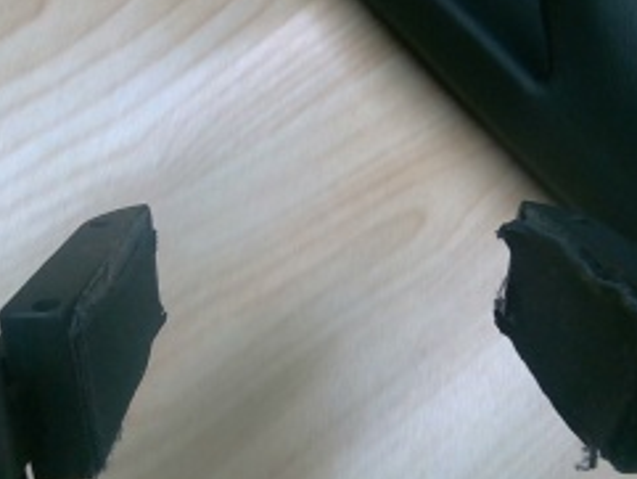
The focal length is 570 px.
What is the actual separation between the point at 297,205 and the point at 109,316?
9.7cm

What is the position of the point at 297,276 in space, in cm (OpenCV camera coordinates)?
(-0.6, 1.1, 16.6)

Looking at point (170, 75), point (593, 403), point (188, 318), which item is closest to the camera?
point (593, 403)

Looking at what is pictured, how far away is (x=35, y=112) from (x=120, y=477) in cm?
10.6

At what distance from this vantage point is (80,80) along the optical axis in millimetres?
171

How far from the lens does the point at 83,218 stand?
159 mm

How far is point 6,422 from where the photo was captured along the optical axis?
0.060 metres

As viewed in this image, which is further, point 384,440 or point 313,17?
point 313,17

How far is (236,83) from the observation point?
0.593 feet

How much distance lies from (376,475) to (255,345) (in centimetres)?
4.8

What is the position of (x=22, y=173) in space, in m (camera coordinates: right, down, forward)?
(-0.085, -0.019, 0.160)

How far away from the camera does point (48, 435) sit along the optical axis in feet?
0.240

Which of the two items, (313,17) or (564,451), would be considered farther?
(313,17)

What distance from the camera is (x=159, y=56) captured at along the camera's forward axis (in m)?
0.178

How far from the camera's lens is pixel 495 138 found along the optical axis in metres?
0.192

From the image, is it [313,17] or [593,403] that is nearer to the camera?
[593,403]

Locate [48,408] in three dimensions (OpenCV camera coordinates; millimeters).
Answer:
(-35, 22, 72)

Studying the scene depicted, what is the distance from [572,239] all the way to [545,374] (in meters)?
0.023

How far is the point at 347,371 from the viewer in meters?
0.161

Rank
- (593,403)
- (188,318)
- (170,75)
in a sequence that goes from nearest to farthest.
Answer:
(593,403)
(188,318)
(170,75)

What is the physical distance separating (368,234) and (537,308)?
81mm

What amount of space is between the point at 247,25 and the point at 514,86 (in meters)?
0.086

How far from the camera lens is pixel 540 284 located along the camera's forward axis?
0.096 metres
